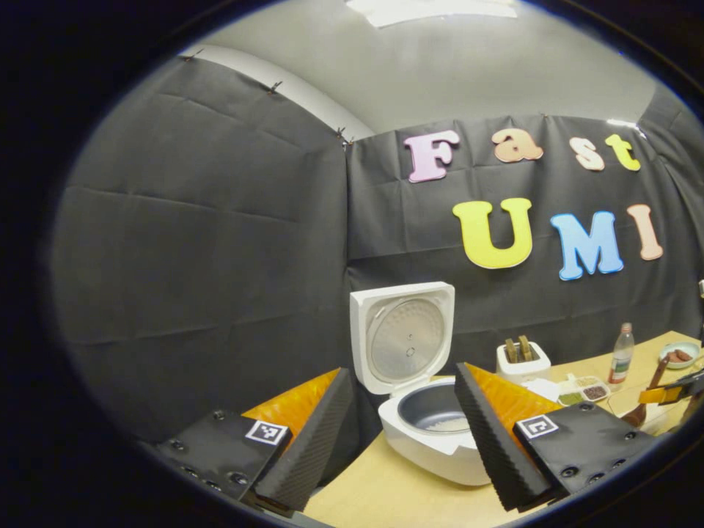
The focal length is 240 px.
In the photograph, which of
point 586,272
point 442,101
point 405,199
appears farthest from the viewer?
point 442,101

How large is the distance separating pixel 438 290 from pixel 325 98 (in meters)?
2.879

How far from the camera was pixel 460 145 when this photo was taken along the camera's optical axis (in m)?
0.955

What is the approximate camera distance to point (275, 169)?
88.9 cm

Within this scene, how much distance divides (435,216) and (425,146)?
48.5 centimetres

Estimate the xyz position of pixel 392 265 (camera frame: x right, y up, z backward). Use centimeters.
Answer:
(18.5, -0.6, -105.6)

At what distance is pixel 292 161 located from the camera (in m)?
0.978

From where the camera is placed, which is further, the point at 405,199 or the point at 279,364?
the point at 405,199

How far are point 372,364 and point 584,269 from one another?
94.3 cm

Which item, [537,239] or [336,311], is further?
[336,311]

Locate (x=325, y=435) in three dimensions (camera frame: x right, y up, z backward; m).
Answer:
(-0.018, -0.093, -0.084)

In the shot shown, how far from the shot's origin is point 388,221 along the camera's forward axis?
3.624 ft

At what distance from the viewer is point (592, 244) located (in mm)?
579

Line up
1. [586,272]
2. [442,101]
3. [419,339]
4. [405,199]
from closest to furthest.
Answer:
[419,339], [586,272], [405,199], [442,101]

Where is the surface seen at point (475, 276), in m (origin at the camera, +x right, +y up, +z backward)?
(0.501, -0.060, -0.858)

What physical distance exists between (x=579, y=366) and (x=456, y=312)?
1.975ft

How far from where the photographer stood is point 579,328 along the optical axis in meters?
0.582

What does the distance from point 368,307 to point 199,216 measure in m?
0.609

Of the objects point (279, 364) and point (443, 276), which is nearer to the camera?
point (279, 364)

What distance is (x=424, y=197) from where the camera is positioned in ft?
3.355

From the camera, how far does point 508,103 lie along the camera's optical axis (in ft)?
5.160

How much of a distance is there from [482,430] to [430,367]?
1.598 ft

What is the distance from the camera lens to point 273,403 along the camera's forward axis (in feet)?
0.319
